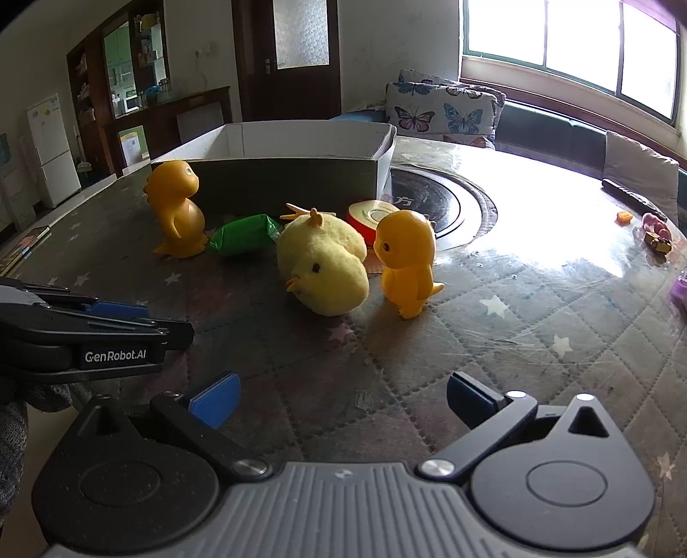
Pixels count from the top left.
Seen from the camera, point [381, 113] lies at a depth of 1.6 m.
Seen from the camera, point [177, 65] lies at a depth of 2.0 m.
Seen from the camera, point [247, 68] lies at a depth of 2.0 m.
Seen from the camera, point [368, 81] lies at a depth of 1.7 m.
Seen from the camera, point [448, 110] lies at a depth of 1.4 m.
